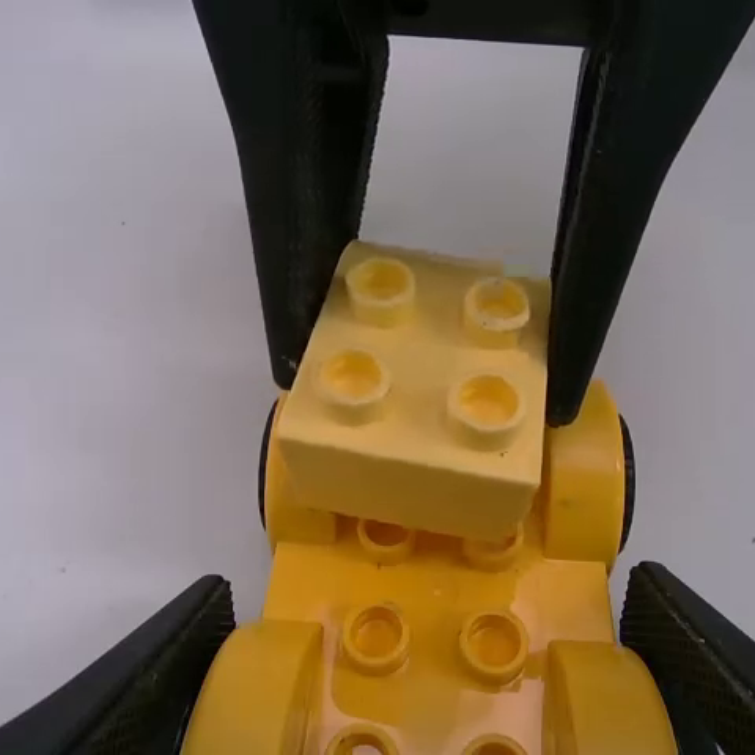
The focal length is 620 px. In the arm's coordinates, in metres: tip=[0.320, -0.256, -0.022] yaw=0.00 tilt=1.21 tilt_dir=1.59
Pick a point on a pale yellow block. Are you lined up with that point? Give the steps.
Pale yellow block: pixel (419, 379)
Where the gripper would land if lowered straight down: (419, 606)
Gap right in the picture ≈ 0.002 m
Gap up in the picture ≈ 0.015 m
Picture right, in the arm's axes = (cos(yaw), sin(yaw)) = (cos(0.00), sin(0.00)) = (1.000, 0.000)
Picture up, in the arm's axes = (-sin(yaw), cos(yaw)) = (0.000, 1.000)
Move = gap right · picture right + gap up · picture up = 0.002 · (1.000, 0.000) + 0.015 · (0.000, 1.000) = (0.002, 0.015) m
Goal = tip + move = (0.320, -0.256) + (0.002, 0.015) = (0.322, -0.241) m
Distance to move = √(0.002² + 0.015²) = 0.015 m
Lined up (within 0.02 m)? 0.015 < 0.02, so yes
